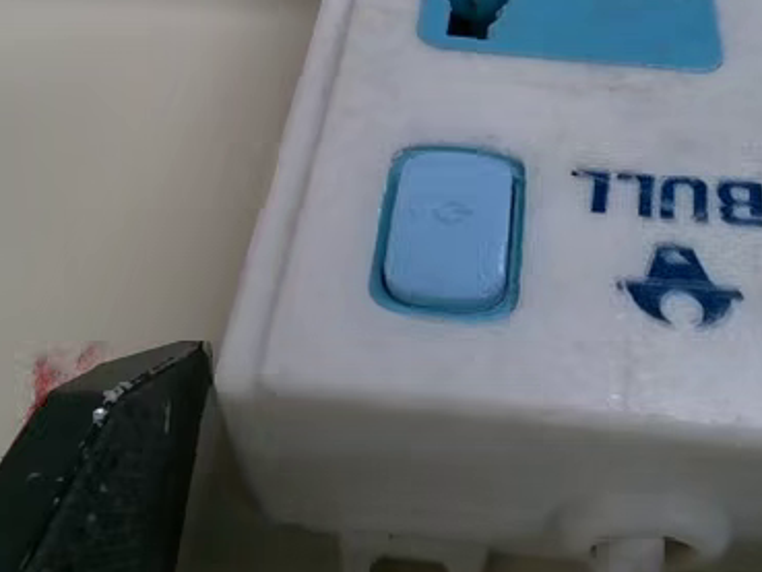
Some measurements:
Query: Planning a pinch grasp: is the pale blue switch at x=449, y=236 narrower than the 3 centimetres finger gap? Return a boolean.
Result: true
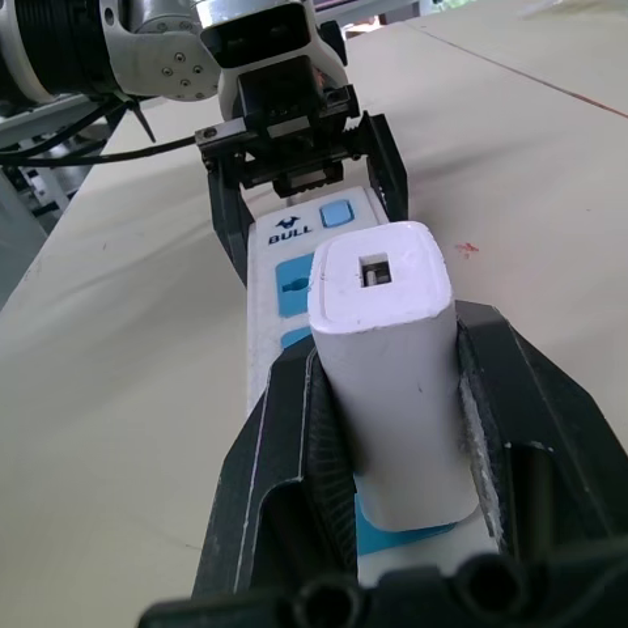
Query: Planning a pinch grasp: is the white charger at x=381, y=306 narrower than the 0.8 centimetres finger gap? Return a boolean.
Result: false
